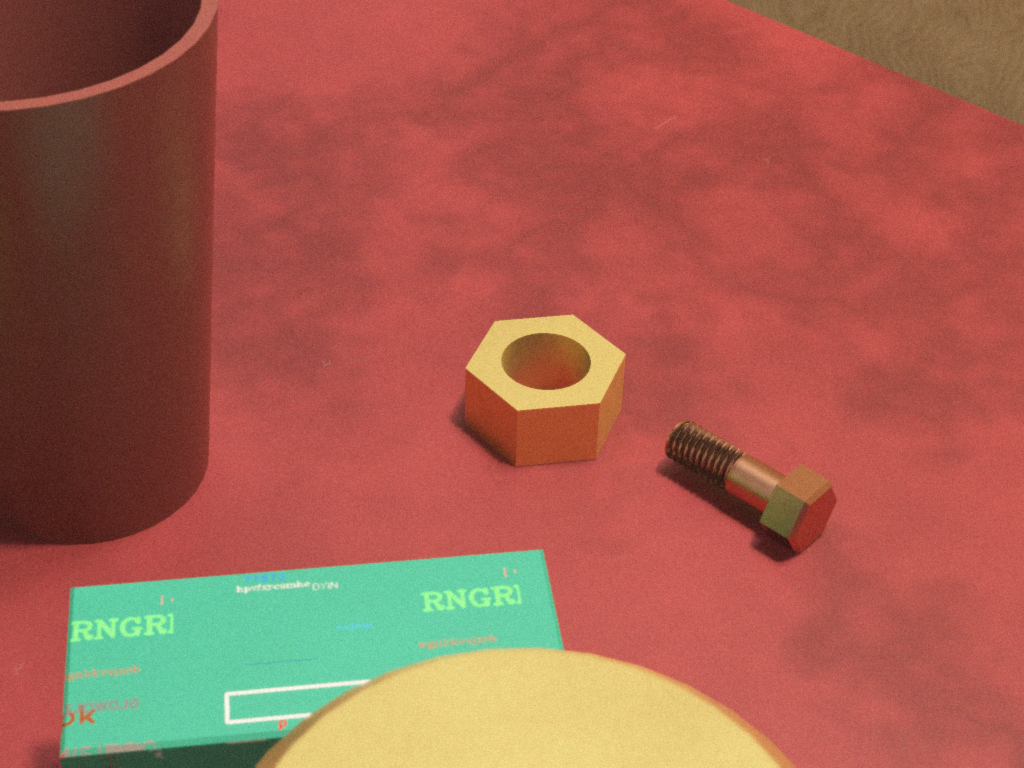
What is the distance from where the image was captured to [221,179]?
500 millimetres

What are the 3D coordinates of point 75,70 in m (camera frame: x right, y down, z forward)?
(-0.091, -0.065, 0.383)

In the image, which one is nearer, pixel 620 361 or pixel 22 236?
pixel 22 236

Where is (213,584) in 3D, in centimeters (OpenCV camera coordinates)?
(-5.2, 3.5, 32.2)

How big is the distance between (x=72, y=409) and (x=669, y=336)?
0.155 m

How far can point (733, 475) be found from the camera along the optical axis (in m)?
0.398

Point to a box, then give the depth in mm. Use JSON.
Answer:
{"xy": [273, 650], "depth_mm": 310}

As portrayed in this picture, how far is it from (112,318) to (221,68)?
210mm

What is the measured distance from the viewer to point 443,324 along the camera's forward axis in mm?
453

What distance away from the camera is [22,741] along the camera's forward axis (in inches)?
13.85

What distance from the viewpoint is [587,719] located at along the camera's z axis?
0.717ft

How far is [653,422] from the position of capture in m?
0.427

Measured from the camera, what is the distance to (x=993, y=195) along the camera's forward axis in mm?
503

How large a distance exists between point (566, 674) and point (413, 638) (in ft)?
0.304

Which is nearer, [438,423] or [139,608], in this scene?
[139,608]

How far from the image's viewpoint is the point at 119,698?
0.302 m

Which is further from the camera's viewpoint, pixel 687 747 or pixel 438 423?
pixel 438 423

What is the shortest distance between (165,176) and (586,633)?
0.125 meters
